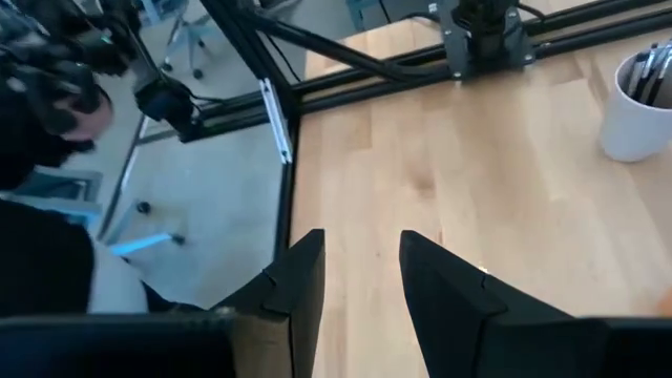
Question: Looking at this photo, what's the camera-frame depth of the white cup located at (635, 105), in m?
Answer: 0.35 m

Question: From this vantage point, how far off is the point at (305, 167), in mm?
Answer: 618 mm

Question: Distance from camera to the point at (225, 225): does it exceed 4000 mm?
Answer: nope

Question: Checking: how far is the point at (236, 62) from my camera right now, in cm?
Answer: 234 cm

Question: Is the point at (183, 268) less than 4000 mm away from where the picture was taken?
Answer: yep

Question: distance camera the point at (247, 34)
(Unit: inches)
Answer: 21 in

